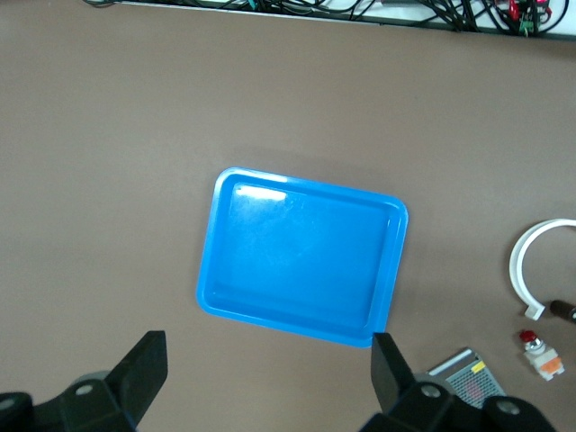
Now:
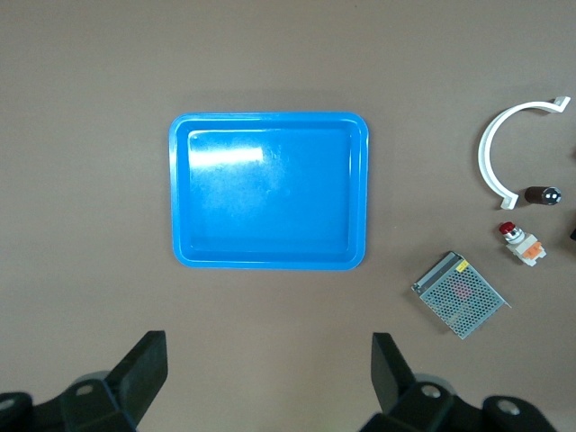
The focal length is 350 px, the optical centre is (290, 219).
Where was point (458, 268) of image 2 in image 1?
[474, 368]
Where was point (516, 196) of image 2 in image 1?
[542, 307]
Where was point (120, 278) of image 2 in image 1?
[136, 308]
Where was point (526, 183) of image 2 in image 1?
[553, 295]
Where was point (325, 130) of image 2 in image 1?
[366, 207]
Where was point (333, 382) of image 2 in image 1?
out of view
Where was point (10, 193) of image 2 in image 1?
[50, 206]
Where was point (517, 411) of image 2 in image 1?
on the gripper
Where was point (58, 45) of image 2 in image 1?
[130, 79]
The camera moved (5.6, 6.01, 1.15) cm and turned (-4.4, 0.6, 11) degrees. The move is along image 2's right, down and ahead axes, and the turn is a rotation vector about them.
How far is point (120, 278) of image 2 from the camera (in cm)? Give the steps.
In image 1: (136, 308)
Lens distortion: small
Corrected for the turn = (136, 308) rotated by (4.4, -0.6, -11) degrees = (152, 308)
Parallax in x = 152 - 120 = 32 px
Pixels from centre = 152 - 290 = -138 px
Depth = (focal length · move right - pixels from centre · move ahead) / parallax = (350 · 5.6 - (-138) · 1.15) / 32 = (1960 - (-158.7)) / 32 = 2118.7 / 32 = 66.2 cm
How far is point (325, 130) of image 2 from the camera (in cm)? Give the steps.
In image 1: (366, 207)
Lens distortion: small
Corrected for the turn = (366, 207) rotated by (4.4, -0.6, -11) degrees = (356, 166)
Parallax in y = 166 - 130 = 36 px
Pixels from centre = 166 - 219 = -53 px
Depth = (focal length · move down - pixels from centre · move ahead) / parallax = (350 · 6.01 - (-53) · 1.15) / 36 = (2103.5 - (-60.95)) / 36 = 2164.45 / 36 = 60.1 cm
